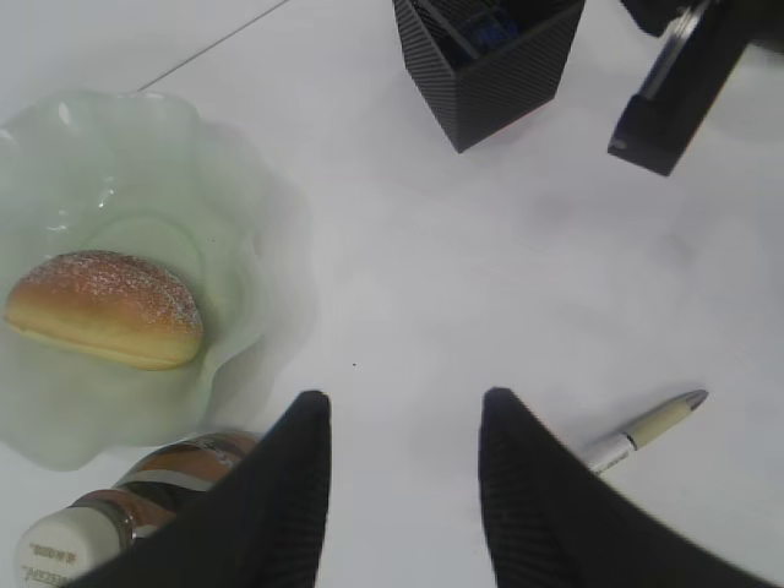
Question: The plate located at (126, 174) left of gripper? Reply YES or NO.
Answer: YES.

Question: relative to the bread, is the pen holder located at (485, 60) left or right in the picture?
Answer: right

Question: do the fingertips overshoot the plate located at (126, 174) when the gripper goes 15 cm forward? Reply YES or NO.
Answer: NO.

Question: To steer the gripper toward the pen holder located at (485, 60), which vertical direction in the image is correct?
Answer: up

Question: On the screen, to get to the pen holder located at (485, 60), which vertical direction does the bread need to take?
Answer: up

